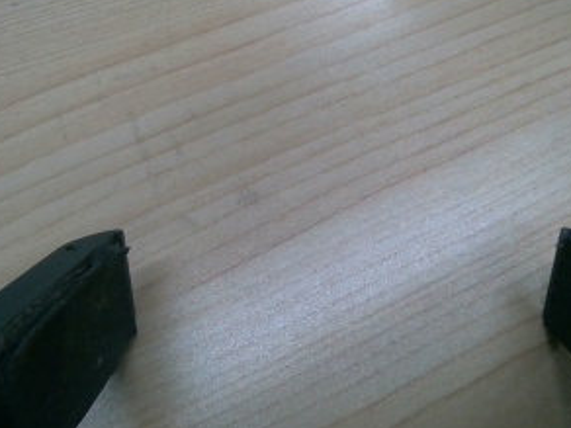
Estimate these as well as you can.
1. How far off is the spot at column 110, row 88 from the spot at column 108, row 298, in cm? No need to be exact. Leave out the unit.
8
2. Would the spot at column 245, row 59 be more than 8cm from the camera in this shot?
yes
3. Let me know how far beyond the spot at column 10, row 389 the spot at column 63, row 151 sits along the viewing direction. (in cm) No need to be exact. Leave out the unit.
7
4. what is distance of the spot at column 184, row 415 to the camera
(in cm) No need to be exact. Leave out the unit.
9
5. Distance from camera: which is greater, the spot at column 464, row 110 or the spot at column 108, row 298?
spot at column 464, row 110
